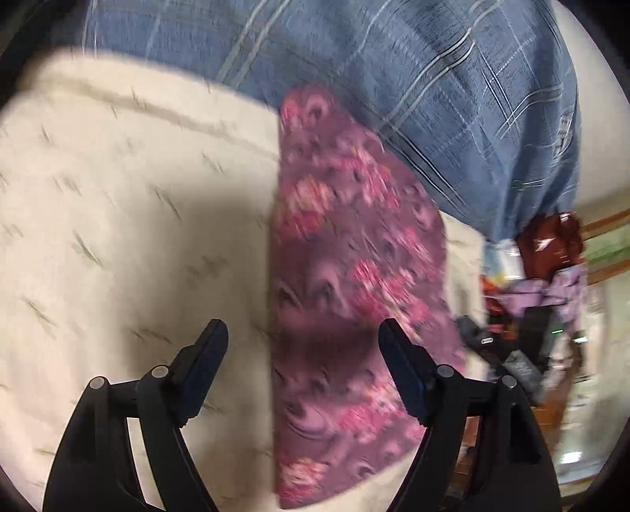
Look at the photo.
Verify: the spot at (x=394, y=79) has smaller depth from the camera than the cream bedspread at (x=118, y=237). (yes/no)
No.
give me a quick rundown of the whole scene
A folded purple-pink floral cloth lies on a cream surface with a small leafy print, with a blue denim item behind it. Two black gripper fingers reach in from the bottom, and there's a blurry jumble of items off to the right.
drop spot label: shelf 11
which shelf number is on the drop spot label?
Shelf 11
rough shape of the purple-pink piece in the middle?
Roughly triangular, narrow at the top
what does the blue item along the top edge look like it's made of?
It looks like denim with visible stitching.
